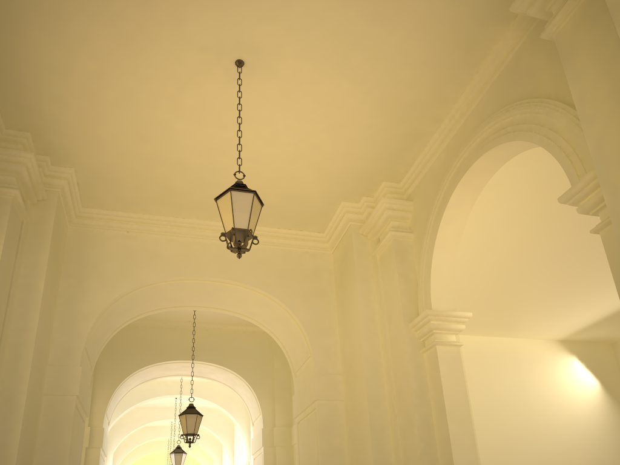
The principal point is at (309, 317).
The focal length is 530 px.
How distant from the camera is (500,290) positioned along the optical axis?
41.2 feet

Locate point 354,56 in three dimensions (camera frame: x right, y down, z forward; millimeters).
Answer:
(510, -2985, 6076)

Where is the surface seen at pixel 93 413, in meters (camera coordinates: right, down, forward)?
(-4.81, 2.15, 11.78)

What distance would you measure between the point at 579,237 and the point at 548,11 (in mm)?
6387

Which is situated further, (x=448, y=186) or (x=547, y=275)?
(x=547, y=275)

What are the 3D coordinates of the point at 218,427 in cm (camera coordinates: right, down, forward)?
(-368, 444, 2139)

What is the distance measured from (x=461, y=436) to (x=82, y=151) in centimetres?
632

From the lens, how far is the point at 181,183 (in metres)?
8.06

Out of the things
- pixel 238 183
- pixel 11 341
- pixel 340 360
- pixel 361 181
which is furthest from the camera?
pixel 340 360

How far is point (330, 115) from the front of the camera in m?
6.90

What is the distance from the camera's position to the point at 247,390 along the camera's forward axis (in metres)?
13.4

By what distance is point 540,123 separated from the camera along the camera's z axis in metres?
5.29

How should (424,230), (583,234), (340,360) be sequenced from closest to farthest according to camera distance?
(424,230), (340,360), (583,234)

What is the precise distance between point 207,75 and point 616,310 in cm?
1249

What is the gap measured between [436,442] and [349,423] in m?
1.78

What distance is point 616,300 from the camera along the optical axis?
13.5m

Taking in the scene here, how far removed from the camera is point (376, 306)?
8330 mm

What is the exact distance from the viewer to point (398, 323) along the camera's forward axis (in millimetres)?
7613

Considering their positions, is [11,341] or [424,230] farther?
[424,230]

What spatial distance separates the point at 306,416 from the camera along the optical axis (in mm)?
9213

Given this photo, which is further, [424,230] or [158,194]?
[158,194]

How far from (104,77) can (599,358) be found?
15749 millimetres

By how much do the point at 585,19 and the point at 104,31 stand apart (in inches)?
184
